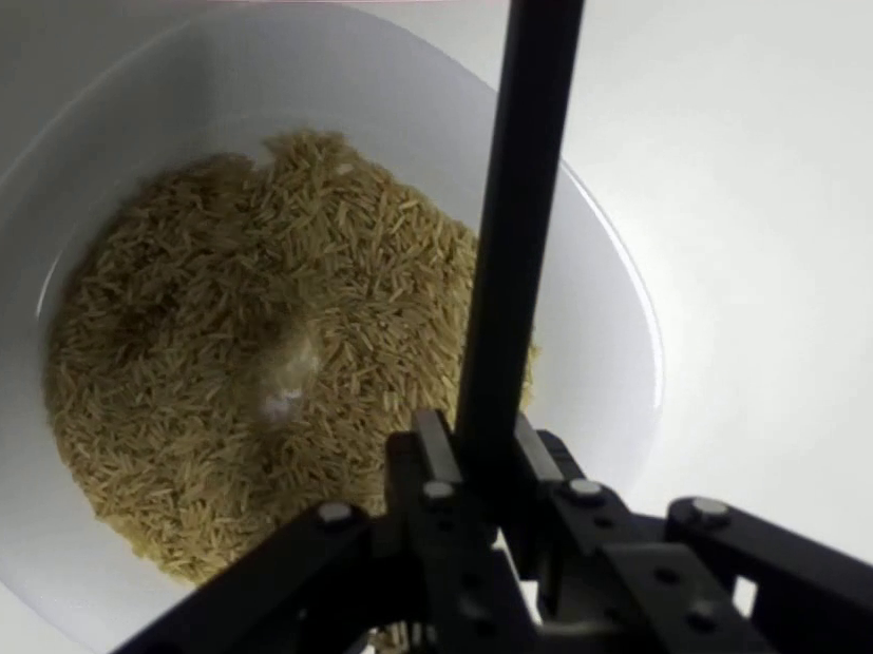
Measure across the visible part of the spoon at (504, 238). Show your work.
Physical span ~ 1.2 cm
Endpoints: (480, 235), (546, 245)
Span in pixels = sqrt((546 - 480)**2 + (245 - 235)**2) = 67 px
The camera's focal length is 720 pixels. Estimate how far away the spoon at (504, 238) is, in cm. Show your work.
Distance from the camera = focal length * physical span / span in pixels = 720 * 1.2 / 67 = 12.9 cm
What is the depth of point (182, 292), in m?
0.227
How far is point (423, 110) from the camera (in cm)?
21.4
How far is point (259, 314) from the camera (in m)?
0.233
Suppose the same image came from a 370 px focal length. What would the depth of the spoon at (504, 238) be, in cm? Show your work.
Distance from the camera = focal length * physical span / span in pixels = 370 * 1.2 / 67 = 6.6 cm
